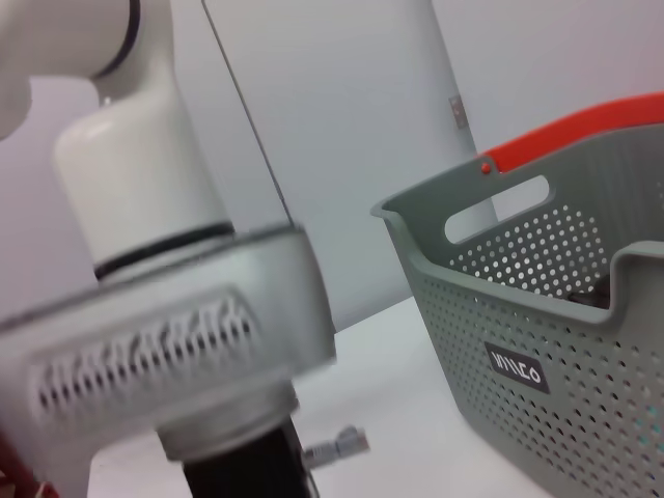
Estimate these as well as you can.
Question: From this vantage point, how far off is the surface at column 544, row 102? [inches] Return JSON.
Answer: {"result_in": 28.4}

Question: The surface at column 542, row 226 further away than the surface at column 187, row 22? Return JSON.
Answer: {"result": false}

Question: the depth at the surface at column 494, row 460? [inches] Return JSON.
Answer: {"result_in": 18.2}

